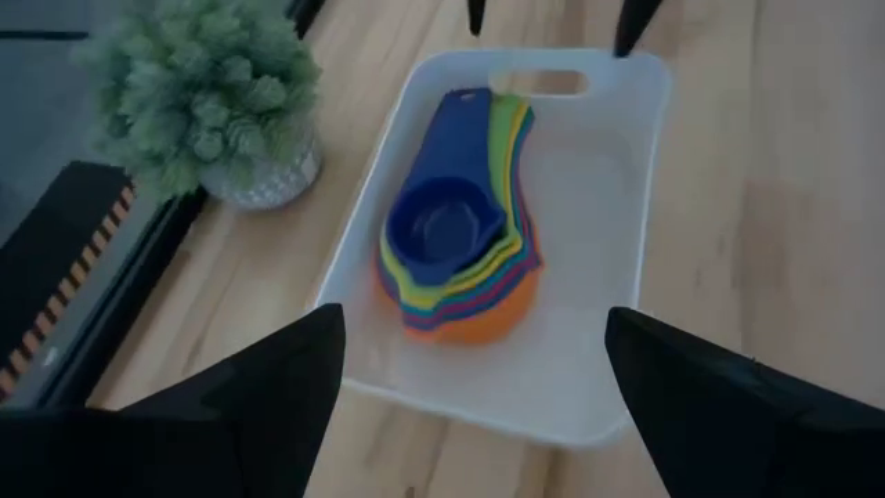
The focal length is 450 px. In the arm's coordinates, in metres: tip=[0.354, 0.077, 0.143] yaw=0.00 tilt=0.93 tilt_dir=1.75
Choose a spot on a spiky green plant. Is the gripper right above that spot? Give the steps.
Spiky green plant: at (201, 62)
Spot straight below the gripper: (534, 434)
Error right in the picture ≈ -0.147 m
Error up in the picture ≈ 0.171 m
Picture right, in the arm's axes = (cos(yaw), sin(yaw)) = (cos(0.00), sin(0.00)) = (1.000, 0.000)
Picture up, in the arm's axes = (-sin(yaw), cos(yaw)) = (0.000, 1.000)
Move = error right * picture right + error up * picture up = -0.147 * (1.000, 0.000) + 0.171 * (0.000, 1.000) = (-0.147, 0.171) m
Target = tip + move = (0.354, 0.077) + (-0.147, 0.171) = (0.207, 0.248) m
Distance to move = sqrt((-0.147)^2 + 0.171^2) = 0.225 m
Lined up (within 0.02 m)? 0.225 >= 0.02, so no
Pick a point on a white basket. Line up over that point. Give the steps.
White basket: at (530, 386)
Spot straight below the gripper: (534, 434)
Error right in the picture ≈ 0.001 m
Error up in the picture ≈ 0.023 m
Picture right, in the arm's axes = (cos(yaw), sin(yaw)) = (cos(0.00), sin(0.00)) = (1.000, 0.000)
Picture up, in the arm's axes = (-sin(yaw), cos(yaw)) = (0.000, 1.000)
Move = error right * picture right + error up * picture up = 0.001 * (1.000, 0.000) + 0.023 * (0.000, 1.000) = (0.001, 0.023) m
Target = tip + move = (0.354, 0.077) + (0.001, 0.023) = (0.355, 0.100) m
Distance to move = sqrt(0.001^2 + 0.023^2) = 0.023 m
Lined up before the move (within 0.02 m)? 0.023 >= 0.02, so no
